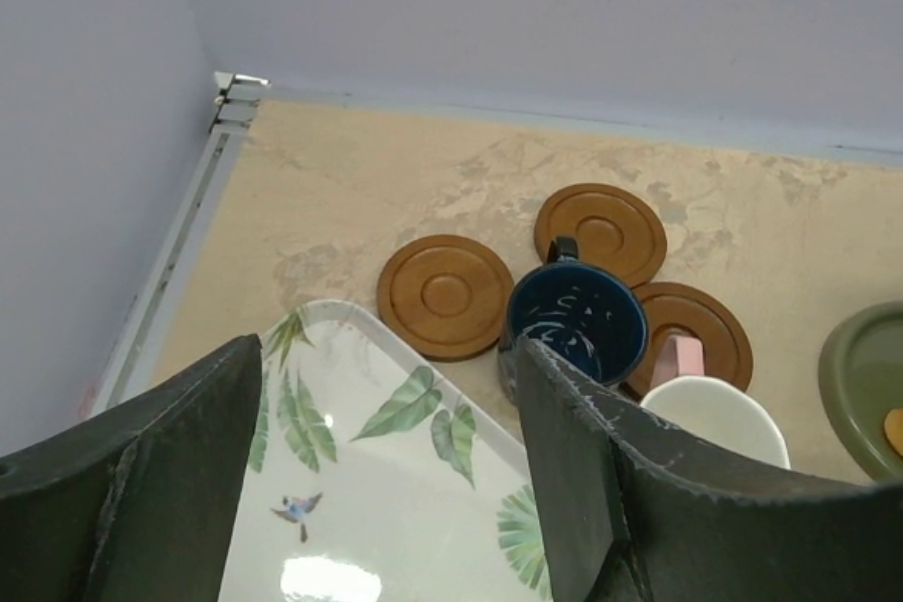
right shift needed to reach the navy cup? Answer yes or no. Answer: yes
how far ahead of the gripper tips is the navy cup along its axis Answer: 171 mm
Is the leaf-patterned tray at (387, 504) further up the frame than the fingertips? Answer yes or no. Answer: no
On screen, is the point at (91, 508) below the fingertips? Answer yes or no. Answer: yes
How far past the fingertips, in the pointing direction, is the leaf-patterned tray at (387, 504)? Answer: 58 mm
